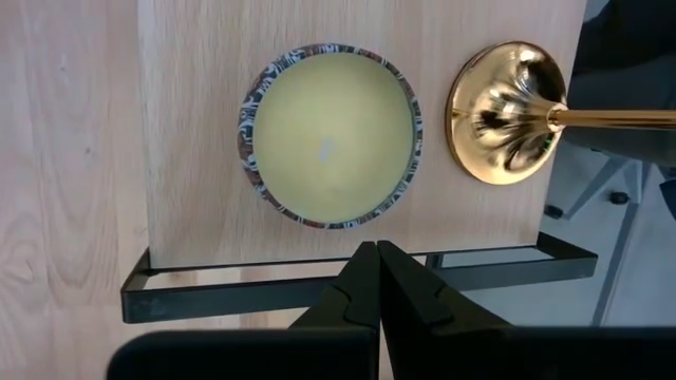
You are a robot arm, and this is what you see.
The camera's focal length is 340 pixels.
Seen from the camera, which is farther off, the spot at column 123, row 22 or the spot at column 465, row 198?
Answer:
spot at column 123, row 22
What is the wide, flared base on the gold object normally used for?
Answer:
Keeping it standing upright
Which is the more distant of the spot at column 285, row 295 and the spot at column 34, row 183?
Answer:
spot at column 34, row 183
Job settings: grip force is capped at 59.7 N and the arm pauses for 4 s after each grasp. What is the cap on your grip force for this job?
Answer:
59.7 N
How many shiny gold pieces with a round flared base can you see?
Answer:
Just one
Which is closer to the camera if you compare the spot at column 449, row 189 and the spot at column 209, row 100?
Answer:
spot at column 209, row 100
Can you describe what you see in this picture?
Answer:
Your black gripper is above a light wooden surface with a black metal frame along its edge, holding a round pale-yellow item with a patterned rim and a shiny gold base with a stem, with a grey floor off to the right.
